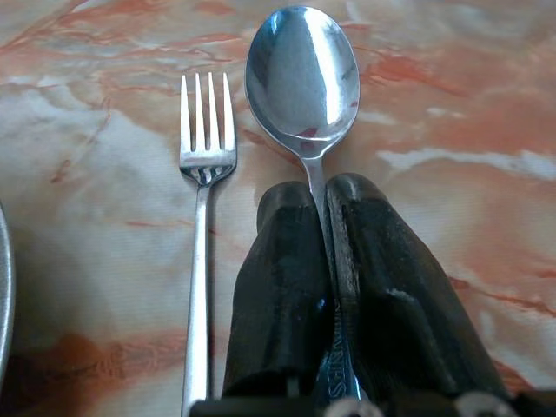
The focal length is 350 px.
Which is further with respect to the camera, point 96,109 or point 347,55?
point 96,109

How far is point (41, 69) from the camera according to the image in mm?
187

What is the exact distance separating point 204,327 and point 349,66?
105mm

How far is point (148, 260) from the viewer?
117 mm

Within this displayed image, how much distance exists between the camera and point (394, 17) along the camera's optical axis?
0.218 m

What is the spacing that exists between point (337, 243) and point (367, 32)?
0.176 m

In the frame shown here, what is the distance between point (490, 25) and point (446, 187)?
14.5 cm

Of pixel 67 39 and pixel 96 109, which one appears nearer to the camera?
pixel 96 109

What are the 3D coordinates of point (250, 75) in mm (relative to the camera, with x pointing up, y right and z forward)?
(48, -10, 129)

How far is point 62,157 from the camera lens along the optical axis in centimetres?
14.8

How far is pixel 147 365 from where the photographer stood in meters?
0.097

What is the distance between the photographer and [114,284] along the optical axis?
11.2cm

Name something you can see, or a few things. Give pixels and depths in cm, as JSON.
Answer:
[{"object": "shiny steel spoon", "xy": [302, 80], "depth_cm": 12.9}, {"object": "steel fork", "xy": [203, 199], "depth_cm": 12.9}]

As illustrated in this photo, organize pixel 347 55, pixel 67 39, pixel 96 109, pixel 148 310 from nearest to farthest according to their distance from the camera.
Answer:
pixel 148 310 < pixel 347 55 < pixel 96 109 < pixel 67 39

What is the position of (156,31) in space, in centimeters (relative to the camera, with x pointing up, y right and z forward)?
(10.5, -7.3, 21.0)

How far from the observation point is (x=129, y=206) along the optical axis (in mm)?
131

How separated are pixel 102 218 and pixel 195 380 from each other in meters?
0.070

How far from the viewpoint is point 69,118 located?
0.163 meters
